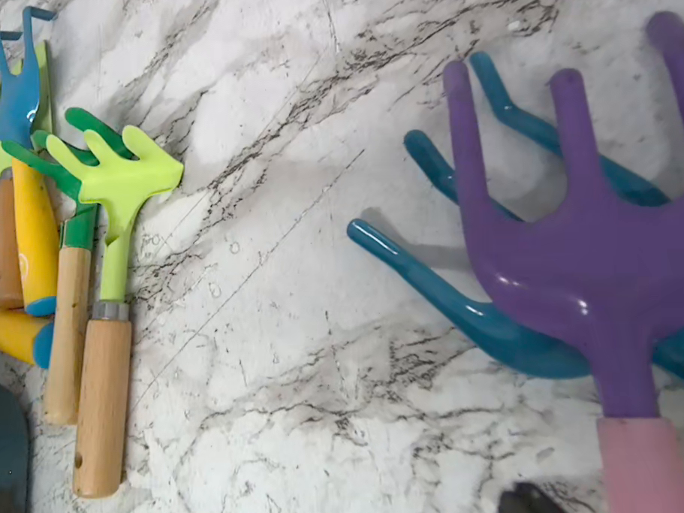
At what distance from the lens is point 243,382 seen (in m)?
0.232

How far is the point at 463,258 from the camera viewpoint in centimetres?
20.3

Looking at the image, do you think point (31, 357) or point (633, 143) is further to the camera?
point (31, 357)

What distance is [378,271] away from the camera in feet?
0.707

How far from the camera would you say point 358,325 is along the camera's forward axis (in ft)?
0.705

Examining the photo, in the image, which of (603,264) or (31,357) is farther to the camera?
(31,357)

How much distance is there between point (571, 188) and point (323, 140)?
107 millimetres

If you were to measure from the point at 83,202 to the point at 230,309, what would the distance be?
124mm

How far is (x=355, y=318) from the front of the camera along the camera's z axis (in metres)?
0.216

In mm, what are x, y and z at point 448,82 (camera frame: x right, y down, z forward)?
(37, -60, 191)

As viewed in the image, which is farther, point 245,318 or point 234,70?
point 234,70

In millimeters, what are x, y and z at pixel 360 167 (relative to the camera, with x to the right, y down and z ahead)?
(6, -37, 226)

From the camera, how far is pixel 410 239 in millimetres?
212

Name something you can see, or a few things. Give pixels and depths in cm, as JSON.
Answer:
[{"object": "glossy purple rake", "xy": [601, 263], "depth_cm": 16.2}, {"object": "teal rake", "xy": [492, 334], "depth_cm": 18.7}]

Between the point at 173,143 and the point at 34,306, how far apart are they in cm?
12.1

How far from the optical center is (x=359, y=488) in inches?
8.05

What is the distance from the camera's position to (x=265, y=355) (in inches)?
9.06

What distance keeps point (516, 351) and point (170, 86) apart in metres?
0.225
